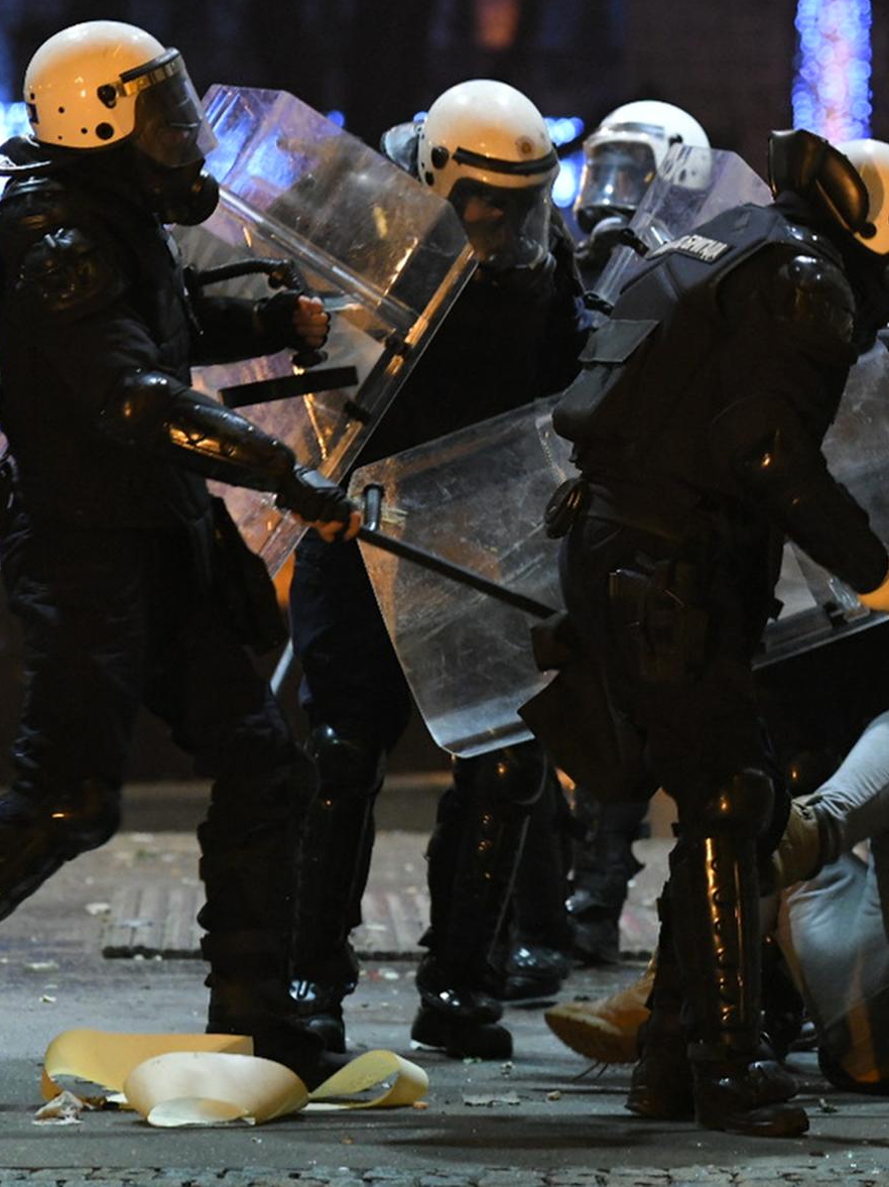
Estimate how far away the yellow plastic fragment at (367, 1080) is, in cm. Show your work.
Edge pixels: (309, 1094), (428, 1090)
Actual span ≈ 22.8 cm
Span in pixels = sqrt((428 - 309)^2 + (1094 - 1090)^2) = 119 px
Focal length ≈ 5630 px
Depth = focal length * actual span / span in pixels = 5630 * 22.8 / 119 = 1078.7 cm
